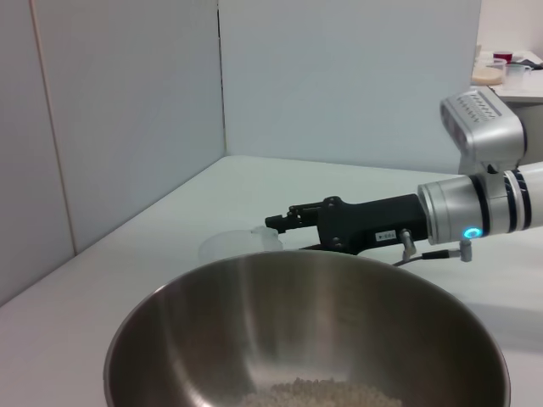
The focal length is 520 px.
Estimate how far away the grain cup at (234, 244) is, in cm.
61.8
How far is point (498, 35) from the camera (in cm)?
198.8
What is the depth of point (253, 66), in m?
0.835
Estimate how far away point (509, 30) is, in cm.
197.2
